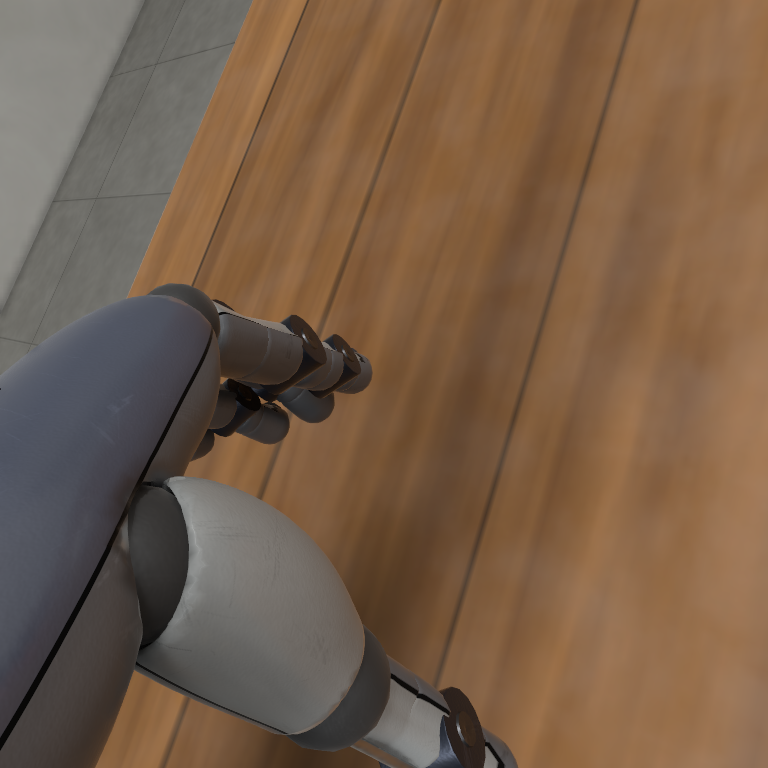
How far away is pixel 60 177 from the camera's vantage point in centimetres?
286.1

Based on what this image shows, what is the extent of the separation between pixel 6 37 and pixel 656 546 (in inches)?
123.67

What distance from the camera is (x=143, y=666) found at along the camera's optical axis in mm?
96

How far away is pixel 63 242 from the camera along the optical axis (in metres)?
2.66

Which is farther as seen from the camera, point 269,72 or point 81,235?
point 81,235

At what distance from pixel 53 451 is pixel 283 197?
1.360 feet

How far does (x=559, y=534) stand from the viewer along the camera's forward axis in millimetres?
289

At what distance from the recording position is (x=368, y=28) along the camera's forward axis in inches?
19.41

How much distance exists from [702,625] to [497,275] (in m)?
0.18

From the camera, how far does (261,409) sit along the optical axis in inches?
8.77

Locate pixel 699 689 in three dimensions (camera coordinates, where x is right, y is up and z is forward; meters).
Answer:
(0.110, -0.106, 0.242)

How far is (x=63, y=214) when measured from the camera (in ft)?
9.00

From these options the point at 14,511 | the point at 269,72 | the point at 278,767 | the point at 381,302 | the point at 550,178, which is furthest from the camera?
the point at 269,72

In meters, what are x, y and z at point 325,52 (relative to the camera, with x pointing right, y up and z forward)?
(-0.043, 0.244, 0.513)

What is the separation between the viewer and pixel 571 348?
0.32 m

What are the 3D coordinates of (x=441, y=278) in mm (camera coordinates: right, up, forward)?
(31, 57, 374)

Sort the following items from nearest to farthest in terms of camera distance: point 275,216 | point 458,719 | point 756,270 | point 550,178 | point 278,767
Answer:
point 458,719
point 756,270
point 278,767
point 550,178
point 275,216

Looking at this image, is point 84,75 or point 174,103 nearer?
point 174,103

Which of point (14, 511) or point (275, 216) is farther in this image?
point (275, 216)

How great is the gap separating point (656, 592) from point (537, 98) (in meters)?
0.26

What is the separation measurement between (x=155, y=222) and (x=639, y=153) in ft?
7.27

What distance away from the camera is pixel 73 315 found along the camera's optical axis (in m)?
2.41

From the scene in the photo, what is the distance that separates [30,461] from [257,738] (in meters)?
0.30
